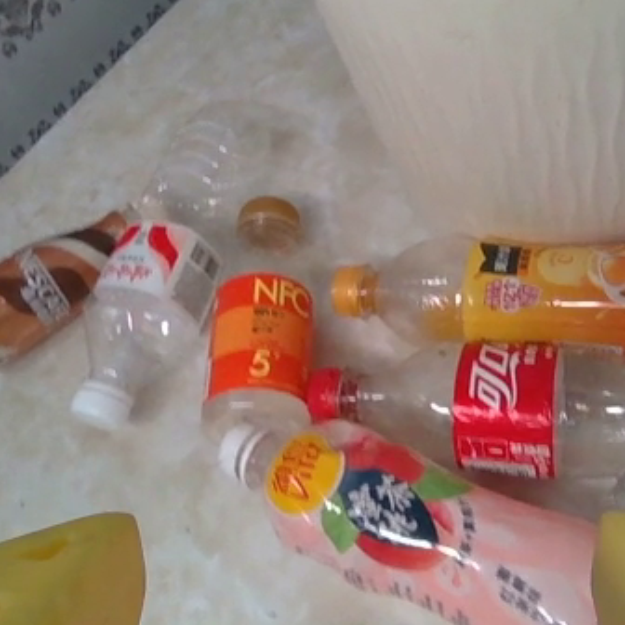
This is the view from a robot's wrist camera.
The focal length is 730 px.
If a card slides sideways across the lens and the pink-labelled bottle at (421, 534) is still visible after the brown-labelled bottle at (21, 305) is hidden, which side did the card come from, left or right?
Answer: left
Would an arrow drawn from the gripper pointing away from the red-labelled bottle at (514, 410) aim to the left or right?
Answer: left
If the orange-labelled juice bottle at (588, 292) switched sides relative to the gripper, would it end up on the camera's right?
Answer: no
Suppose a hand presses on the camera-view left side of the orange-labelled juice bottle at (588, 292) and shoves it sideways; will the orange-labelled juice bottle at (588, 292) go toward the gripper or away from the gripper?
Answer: away from the gripper
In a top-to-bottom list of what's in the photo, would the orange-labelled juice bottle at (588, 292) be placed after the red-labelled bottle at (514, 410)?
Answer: no
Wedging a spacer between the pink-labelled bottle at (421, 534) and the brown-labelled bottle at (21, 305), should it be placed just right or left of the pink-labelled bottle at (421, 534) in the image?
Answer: left
